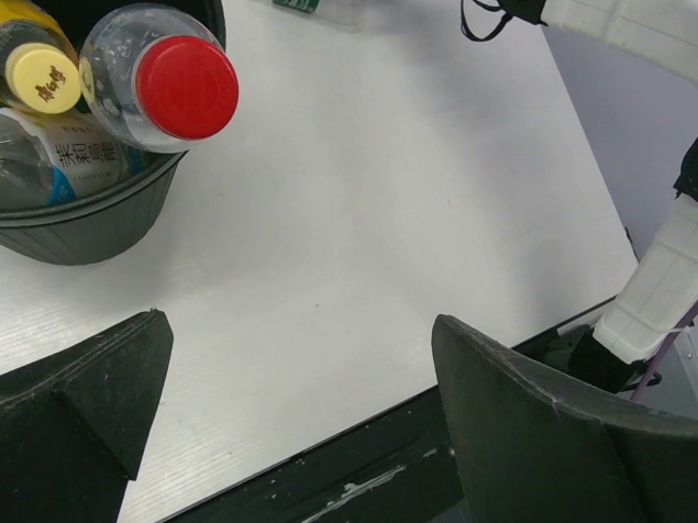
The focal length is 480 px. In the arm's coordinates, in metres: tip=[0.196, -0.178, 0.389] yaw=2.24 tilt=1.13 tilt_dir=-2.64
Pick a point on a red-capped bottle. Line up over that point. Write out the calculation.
Red-capped bottle: at (172, 82)
Spot straight below the gripper: (195, 356)
Error right in the image ≈ -0.044 m
Error up in the image ≈ 0.069 m
Image right, in the arm's axes = (cos(yaw), sin(yaw)) = (cos(2.24), sin(2.24)) = (-0.620, 0.784)
Image up, in the arm's axes = (-sin(yaw), cos(yaw)) = (-0.784, -0.620)
Move = error right × image right + error up × image up = -0.044 × (-0.620, 0.784) + 0.069 × (-0.784, -0.620) = (-0.027, -0.077) m
Target = tip + move = (0.196, -0.178) + (-0.027, -0.077) = (0.169, -0.255) m
Length of the move = √((-0.027)² + (-0.077)²) = 0.082 m
Already lined up (within 0.02 m)? 0.082 ≥ 0.02, so no
